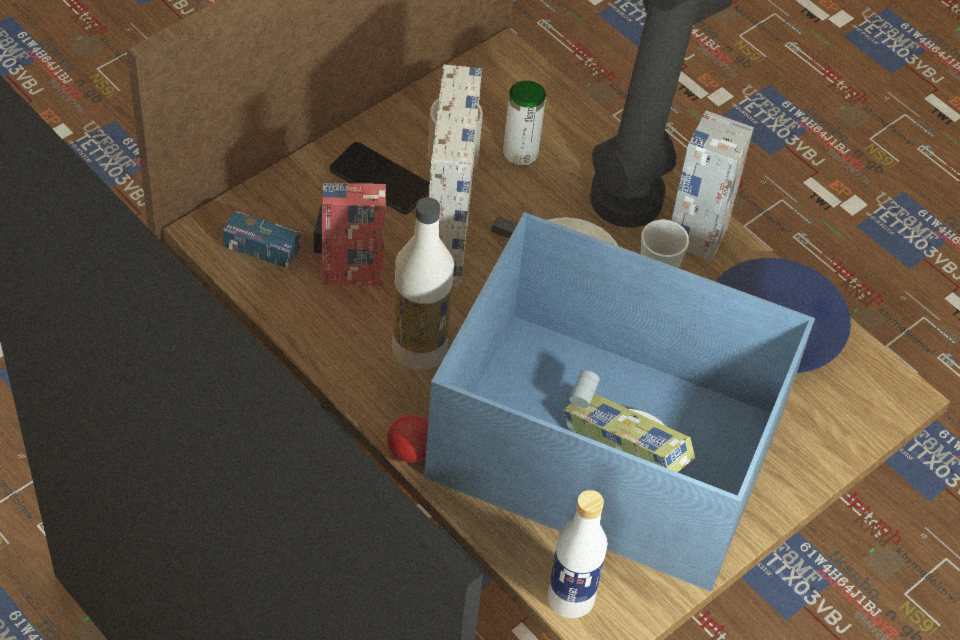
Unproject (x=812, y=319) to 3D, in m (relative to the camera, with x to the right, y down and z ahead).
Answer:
(0.422, -0.001, 2.438)

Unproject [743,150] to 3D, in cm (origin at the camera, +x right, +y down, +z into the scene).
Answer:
(35.9, -23.1, 262.0)

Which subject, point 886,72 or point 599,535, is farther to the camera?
point 886,72

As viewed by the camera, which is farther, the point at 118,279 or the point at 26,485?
the point at 26,485

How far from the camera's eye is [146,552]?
2648 mm

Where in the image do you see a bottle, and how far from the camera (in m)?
(578, 559), 2.297 m

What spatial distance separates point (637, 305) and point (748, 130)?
0.297m

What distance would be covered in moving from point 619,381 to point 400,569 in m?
0.791

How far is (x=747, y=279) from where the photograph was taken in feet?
8.983

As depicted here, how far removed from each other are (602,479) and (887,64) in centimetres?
197.8

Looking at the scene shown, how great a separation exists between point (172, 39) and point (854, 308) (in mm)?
1640

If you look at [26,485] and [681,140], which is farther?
[681,140]

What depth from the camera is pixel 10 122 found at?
213.0 centimetres

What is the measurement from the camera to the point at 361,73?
2.842 metres

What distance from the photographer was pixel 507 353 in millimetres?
2645

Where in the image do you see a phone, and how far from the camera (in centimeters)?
(381, 171), 282.3 centimeters

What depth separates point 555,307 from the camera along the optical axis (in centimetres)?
263.2

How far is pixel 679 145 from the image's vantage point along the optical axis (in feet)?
12.706

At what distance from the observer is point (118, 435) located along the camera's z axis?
2.450 m
